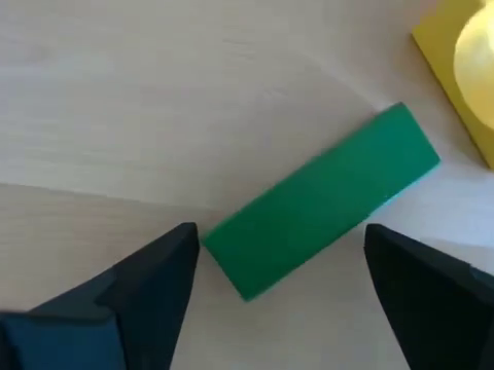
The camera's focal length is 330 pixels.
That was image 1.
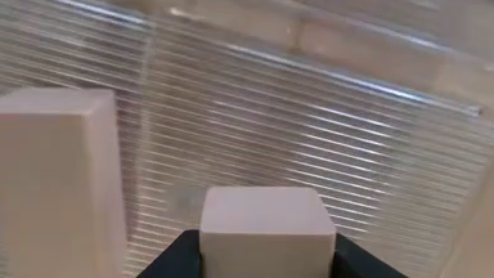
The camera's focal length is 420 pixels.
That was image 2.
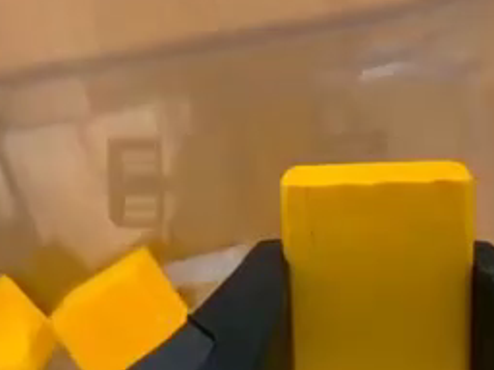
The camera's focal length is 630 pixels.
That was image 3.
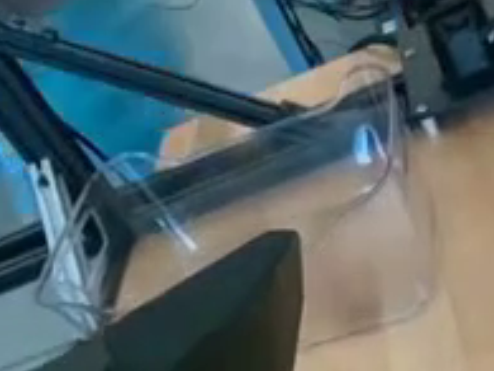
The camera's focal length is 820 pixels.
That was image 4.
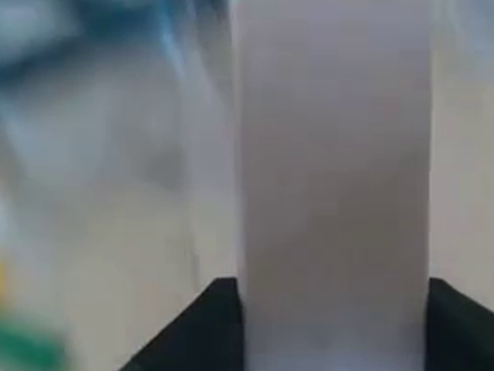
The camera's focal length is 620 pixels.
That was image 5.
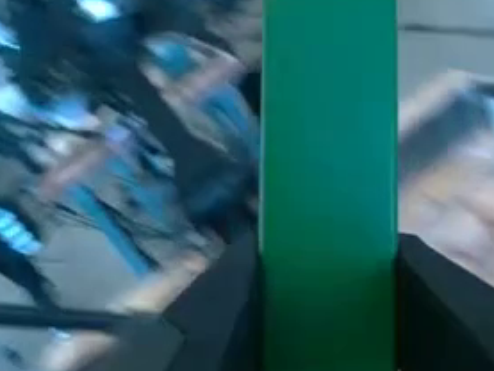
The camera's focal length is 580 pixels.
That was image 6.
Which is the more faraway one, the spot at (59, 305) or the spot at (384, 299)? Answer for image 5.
The spot at (59, 305) is more distant.
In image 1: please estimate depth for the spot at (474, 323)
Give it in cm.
I'd say 6.1 cm.
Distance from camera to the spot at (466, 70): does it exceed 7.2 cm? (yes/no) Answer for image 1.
yes
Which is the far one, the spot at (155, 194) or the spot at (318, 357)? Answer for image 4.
I think the spot at (155, 194).
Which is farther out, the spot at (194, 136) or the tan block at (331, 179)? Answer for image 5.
I think the spot at (194, 136).
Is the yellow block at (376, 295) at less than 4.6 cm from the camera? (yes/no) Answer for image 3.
no
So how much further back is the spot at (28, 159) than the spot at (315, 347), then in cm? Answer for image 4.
18.0 cm farther.
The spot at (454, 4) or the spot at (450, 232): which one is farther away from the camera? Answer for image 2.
The spot at (450, 232) sits farther back.
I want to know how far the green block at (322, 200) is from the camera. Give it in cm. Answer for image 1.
It's 10.4 cm away.
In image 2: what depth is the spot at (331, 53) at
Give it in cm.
It's 13.0 cm away.
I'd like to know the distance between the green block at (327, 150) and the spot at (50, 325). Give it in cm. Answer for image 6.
It's about 62.2 cm.
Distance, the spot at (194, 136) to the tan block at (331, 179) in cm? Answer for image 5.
Around 37.2 cm, point to point.
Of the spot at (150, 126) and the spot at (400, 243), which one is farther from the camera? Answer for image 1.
The spot at (150, 126).
